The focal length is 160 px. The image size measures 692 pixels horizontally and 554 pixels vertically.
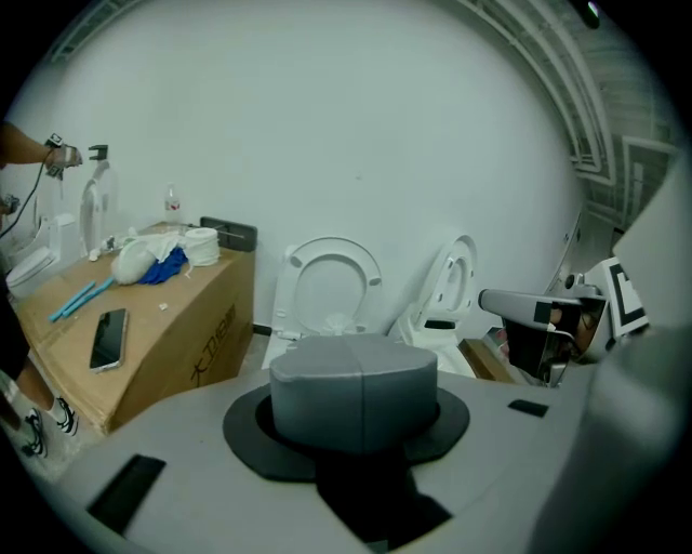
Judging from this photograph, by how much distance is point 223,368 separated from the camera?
51.5 cm

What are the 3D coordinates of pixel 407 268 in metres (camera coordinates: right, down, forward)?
(0.345, -0.060, 0.887)

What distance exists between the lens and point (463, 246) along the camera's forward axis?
78.1cm

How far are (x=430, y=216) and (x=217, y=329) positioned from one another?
1.05 metres

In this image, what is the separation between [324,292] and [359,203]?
1.432 ft

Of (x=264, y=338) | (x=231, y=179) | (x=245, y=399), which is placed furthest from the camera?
(x=264, y=338)

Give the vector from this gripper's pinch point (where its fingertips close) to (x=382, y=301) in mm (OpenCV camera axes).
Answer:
(213, 80, 868)

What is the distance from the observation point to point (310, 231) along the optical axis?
2.399ft

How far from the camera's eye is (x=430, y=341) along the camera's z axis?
2.635 feet

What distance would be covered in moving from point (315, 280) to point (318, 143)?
571 millimetres

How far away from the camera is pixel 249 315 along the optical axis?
818 mm

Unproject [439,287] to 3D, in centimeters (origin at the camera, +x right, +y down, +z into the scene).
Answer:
(45.8, 3.8, 73.6)

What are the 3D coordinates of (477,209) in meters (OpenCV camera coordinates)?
(0.759, -0.407, 0.752)

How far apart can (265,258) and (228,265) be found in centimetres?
29.6

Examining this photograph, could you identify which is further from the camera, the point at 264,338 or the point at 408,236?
the point at 264,338

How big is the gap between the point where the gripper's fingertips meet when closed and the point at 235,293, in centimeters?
65.0

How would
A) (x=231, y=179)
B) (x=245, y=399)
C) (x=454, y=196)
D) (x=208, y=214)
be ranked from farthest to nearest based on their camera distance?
(x=454, y=196) → (x=208, y=214) → (x=231, y=179) → (x=245, y=399)

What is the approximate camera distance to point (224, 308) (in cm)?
49.9

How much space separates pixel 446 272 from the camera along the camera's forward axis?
73.9cm

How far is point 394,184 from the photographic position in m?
0.67

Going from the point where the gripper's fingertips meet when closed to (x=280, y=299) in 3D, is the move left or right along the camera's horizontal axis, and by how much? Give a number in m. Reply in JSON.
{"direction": "left", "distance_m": 0.226}

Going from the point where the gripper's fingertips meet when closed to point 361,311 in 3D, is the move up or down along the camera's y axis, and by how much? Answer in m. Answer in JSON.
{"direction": "down", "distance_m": 0.061}

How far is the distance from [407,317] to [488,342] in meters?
1.32

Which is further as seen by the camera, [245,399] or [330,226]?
[330,226]

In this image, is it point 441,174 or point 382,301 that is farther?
point 382,301

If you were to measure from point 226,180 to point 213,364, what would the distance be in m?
0.75

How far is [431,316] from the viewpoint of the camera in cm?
77.6
